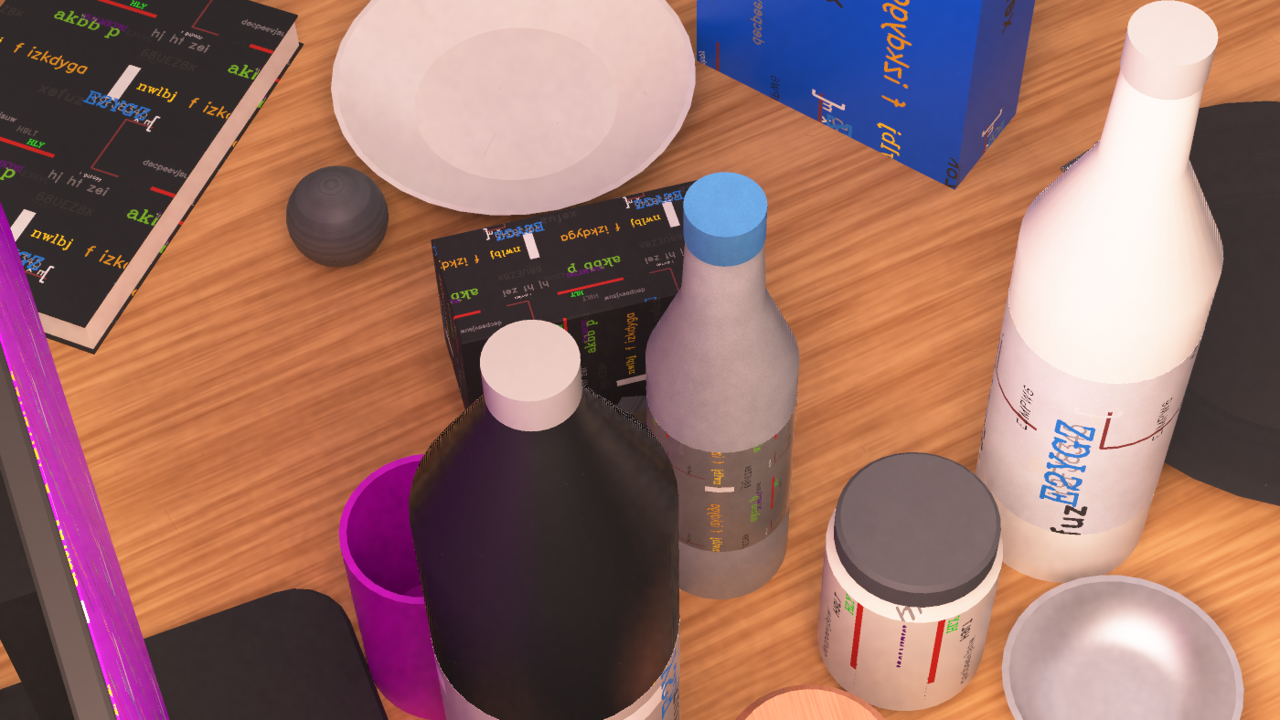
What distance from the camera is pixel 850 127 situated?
114.5cm

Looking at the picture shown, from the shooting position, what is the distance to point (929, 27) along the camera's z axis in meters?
1.058

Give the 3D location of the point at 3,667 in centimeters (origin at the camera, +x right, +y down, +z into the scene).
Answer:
(-27.0, 13.1, 98.8)

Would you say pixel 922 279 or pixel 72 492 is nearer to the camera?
pixel 72 492

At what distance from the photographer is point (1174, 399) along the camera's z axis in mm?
910

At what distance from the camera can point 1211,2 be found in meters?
1.202

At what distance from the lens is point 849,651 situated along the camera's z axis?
0.942 meters

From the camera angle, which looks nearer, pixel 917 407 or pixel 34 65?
pixel 917 407

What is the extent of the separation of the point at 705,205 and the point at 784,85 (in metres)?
0.337

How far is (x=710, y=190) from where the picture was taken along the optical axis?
32.86 inches

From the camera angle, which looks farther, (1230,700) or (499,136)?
(499,136)

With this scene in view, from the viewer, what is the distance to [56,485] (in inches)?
22.97

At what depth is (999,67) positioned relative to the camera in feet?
3.596

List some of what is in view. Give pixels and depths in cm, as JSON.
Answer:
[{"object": "ball", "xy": [336, 217], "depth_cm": 107.4}]

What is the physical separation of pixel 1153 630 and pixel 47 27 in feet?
2.032

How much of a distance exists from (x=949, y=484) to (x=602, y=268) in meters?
0.190

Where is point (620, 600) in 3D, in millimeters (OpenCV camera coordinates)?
(-6, 76, 739)

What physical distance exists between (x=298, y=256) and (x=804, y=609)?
305 mm
